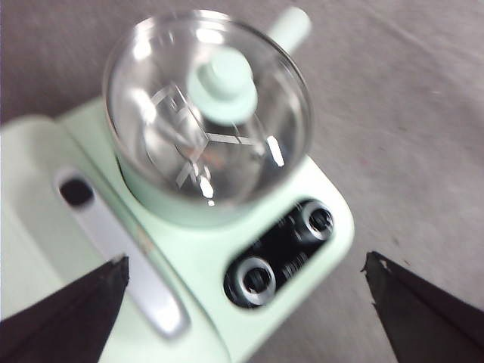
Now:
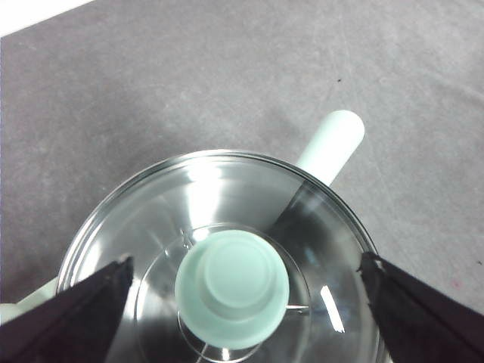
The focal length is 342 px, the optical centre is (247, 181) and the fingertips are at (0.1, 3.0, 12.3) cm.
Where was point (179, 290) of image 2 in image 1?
[192, 85]
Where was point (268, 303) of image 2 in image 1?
[244, 96]
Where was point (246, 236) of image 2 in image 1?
[237, 53]
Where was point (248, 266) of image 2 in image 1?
[236, 67]
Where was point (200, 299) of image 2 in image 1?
[205, 90]
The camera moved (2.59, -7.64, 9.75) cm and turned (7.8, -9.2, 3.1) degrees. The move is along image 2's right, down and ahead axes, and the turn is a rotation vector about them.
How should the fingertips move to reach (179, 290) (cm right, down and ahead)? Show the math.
In image 1: (192, 85)
Lens distortion: small
Without the rotation = (192, 85) rotated by (-7.8, 9.2, -3.1) degrees = (245, 136)
Shift in y = 136 - 290 = -154 px
Pixels from centre = 136 - 181 = -45 px
Depth = (focal length * move down - pixels from centre * move ahead) / shift = (342 * (-7.64) - (-45) * 9.75) / (-154) = (-2612.88 - (-438.75)) / (-154) = -2174.13 / (-154) = 14.1 cm
Right of the camera = (x - centre x) * depth / focal length = (179 - 247) * 14.1 / 342 = -2.8 cm
Down from the camera = (y - centre y) * depth / focal length = (290 - 181) * 14.1 / 342 = 4.5 cm
From the fingertips = (right, down, depth) - fingertips = (-2.8, 4.5, 14.1) - (0.1, 3.0, 12.3) = (-2.9, 1.5, 1.8) cm
Would closing now pinch that exact spot? no
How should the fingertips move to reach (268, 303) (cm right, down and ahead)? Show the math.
In image 1: (244, 96)
Lens distortion: small
Without the rotation = (244, 96) rotated by (-7.8, 9.2, -3.1) degrees = (295, 142)
Shift in y = 142 - 303 = -161 px
Pixels from centre = 142 - 181 = -39 px
Depth = (focal length * move down - pixels from centre * move ahead) / shift = (342 * (-7.64) - (-39) * 9.75) / (-161) = (-2612.88 - (-380.25)) / (-161) = -2232.63 / (-161) = 13.9 cm
Right of the camera = (x - centre x) * depth / focal length = (268 - 247) * 13.9 / 342 = 0.9 cm
Down from the camera = (y - centre y) * depth / focal length = (303 - 181) * 13.9 / 342 = 5.0 cm
From the fingertips = (right, down, depth) - fingertips = (0.9, 5.0, 13.9) - (0.1, 3.0, 12.3) = (0.8, 2.0, 1.6) cm
Would closing now pinch that exact spot? no
